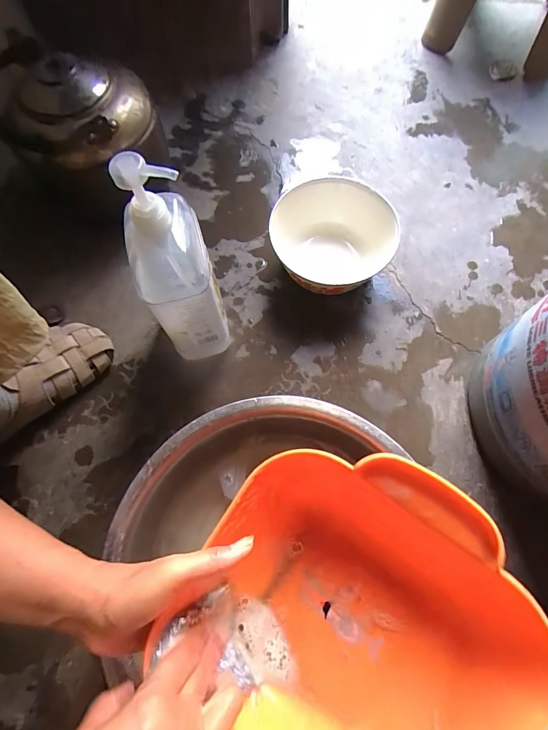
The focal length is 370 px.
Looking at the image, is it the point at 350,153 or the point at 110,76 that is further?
the point at 350,153

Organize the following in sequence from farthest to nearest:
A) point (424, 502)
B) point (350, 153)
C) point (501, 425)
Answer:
point (350, 153) → point (501, 425) → point (424, 502)

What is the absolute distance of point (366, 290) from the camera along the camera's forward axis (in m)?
0.573

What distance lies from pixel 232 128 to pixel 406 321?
494 mm

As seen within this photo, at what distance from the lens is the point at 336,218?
579 mm

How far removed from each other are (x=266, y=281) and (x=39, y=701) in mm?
590

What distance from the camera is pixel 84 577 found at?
0.261m

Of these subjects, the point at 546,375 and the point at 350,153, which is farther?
the point at 350,153

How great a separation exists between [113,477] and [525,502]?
508 mm

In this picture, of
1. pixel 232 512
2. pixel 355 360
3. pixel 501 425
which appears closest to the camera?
pixel 232 512

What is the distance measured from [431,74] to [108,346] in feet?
2.673

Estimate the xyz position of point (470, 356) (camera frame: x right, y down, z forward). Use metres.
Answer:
(0.290, -0.013, 0.544)

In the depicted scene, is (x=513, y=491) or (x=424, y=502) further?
(x=513, y=491)

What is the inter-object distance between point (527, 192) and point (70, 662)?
95.4 centimetres

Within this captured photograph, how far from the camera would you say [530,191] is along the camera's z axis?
25.13 inches

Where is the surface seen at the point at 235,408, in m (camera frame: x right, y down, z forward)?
(-0.042, 0.048, 0.407)

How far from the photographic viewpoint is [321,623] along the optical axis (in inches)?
12.55

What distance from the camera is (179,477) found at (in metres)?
0.437

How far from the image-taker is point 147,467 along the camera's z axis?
38.6 cm

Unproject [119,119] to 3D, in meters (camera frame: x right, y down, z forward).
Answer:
(-0.200, -0.317, 0.477)

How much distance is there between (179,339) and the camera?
18.47 inches

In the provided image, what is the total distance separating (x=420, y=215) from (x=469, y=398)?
0.319 m

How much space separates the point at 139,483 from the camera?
0.381 metres
